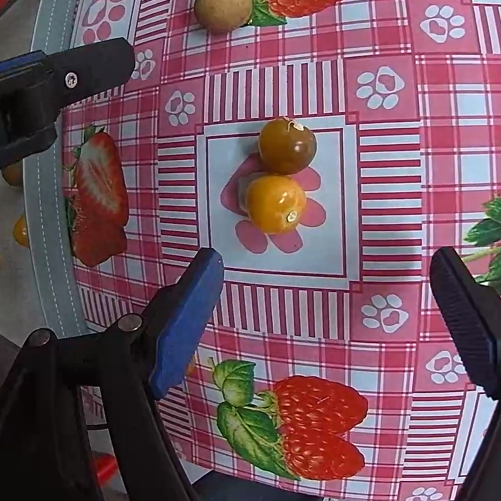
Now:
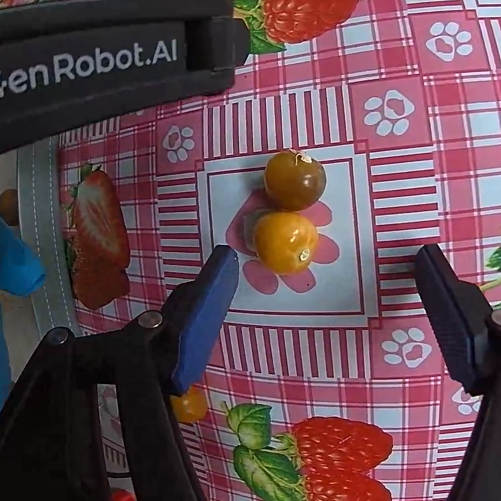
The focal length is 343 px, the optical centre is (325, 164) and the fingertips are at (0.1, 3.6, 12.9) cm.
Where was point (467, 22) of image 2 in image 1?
[462, 7]
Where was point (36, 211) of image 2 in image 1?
[39, 171]
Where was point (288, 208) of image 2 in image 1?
[280, 171]
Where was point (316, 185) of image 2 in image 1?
[307, 152]
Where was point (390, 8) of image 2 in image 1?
out of view
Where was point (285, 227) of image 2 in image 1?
[275, 189]
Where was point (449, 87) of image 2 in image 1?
[439, 67]
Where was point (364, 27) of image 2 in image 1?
[362, 5]
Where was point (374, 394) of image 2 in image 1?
[352, 356]
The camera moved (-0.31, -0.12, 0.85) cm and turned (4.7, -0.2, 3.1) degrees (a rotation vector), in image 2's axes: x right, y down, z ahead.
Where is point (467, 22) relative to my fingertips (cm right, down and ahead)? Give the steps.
Match in image 1: (462, 7)
Lens distortion: significant, but it mostly cancels in the depth
With the camera's turn undone = (462, 7) rotated by (-4.7, 0.2, -3.1) degrees = (451, 33)
Disparity in x = 451 - 467 = -16 px
Pixels from centre = 451 - 325 = 126 px
Depth = (focal length * move right - pixels from centre * move ahead) / disparity = (343 * (-0.31) - 126 * 0.85) / (-16) = (-106.33 - 107.1) / (-16) = -213.43 / (-16) = 13.3 cm
Right of the camera ≈ 6.3 cm
Down from the camera ≈ -6.3 cm
From the fingertips = (right, down, depth) - fingertips = (6.3, -6.3, 13.3) - (0.1, 3.6, 12.9) = (6.2, -9.9, 0.4) cm
Between the fingers? no
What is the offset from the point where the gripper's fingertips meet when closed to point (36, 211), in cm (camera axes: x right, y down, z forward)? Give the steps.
Match in image 1: (39, 171)
Lens distortion: too large to triangulate
Estimated depth ≈ 15.0 cm
Right of the camera ≈ -17.4 cm
Down from the camera ≈ 2.8 cm
From the fingertips = (right, down, depth) - fingertips = (-17.4, 2.8, 15.0) - (0.1, 3.6, 12.9) = (-17.5, -0.8, 2.1) cm
Between the fingers? no
